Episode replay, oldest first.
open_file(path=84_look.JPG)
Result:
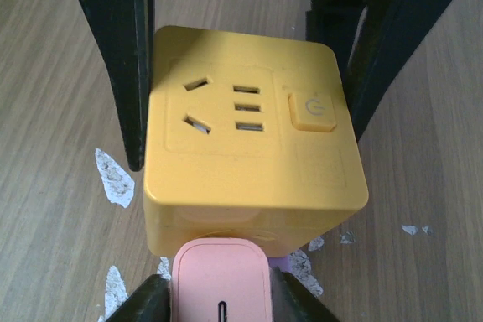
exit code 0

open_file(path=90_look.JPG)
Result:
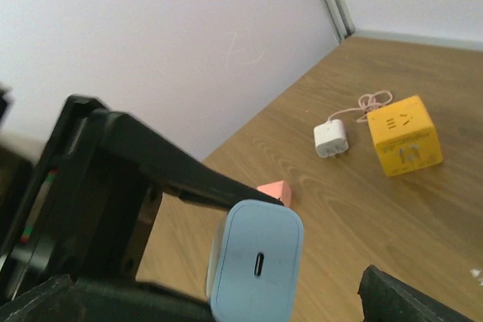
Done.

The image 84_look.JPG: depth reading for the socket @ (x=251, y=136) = 88 mm
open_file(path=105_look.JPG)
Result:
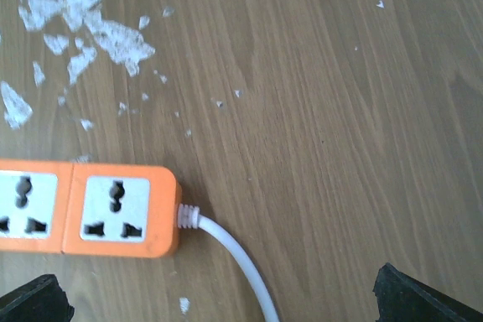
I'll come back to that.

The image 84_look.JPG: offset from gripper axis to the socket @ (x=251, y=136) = Right 8 mm; up 43 mm
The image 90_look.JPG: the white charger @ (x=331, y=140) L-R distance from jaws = Right 154 mm
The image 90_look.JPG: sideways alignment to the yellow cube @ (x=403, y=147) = Right 201 mm
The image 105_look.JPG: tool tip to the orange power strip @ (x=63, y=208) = 113 mm
